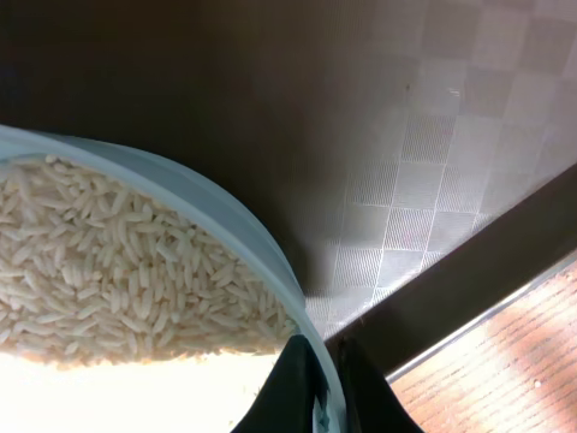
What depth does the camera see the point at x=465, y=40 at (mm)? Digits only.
90
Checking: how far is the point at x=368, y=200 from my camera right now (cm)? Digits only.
10.5
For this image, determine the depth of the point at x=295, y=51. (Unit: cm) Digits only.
9.1
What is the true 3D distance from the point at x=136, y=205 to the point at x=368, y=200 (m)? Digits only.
0.060
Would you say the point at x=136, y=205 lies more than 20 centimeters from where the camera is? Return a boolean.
False
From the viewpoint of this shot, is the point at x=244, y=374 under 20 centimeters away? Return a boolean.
True
